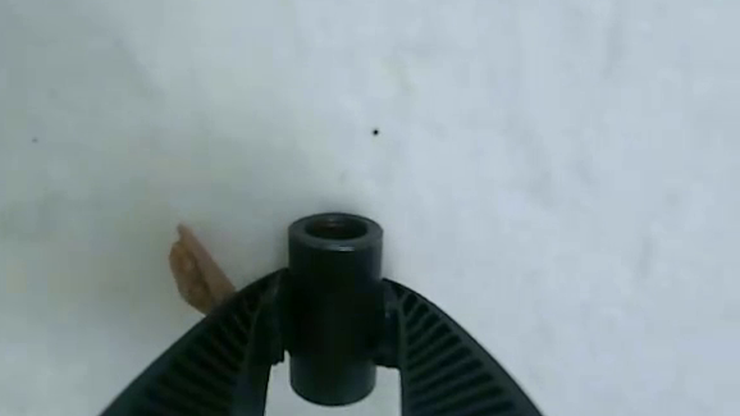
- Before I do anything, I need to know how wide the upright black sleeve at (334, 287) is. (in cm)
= 1.8
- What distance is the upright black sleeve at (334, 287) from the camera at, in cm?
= 10.6
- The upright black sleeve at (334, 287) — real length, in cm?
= 3.9
